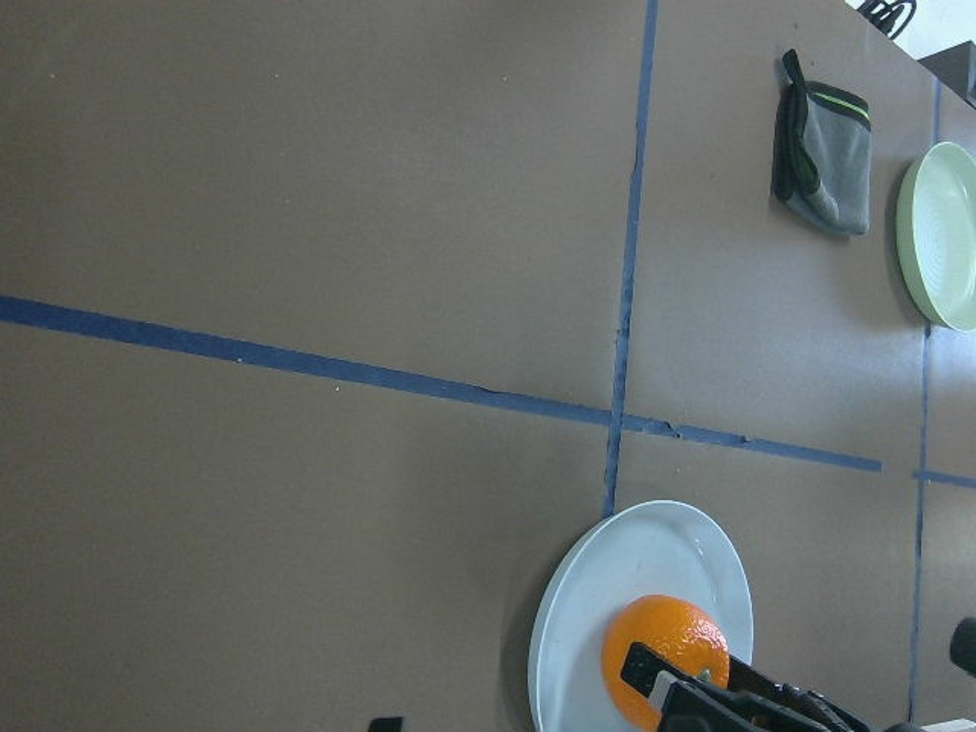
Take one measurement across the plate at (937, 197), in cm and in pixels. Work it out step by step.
Real span ≈ 17.6 cm
Opposite edges: (936, 145), (936, 322)
Span in pixels = 322 - 145 = 177 px
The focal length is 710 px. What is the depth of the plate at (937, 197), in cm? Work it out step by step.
Depth = focal length * real span / span in pixels = 710 * 17.6 / 177 = 70.6 cm
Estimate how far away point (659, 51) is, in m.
0.49
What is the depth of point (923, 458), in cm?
67.3
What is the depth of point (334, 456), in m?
0.35
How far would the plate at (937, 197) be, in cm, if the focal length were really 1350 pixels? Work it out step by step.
Depth = focal length * real span / span in pixels = 1350 * 17.6 / 177 = 134.2 cm
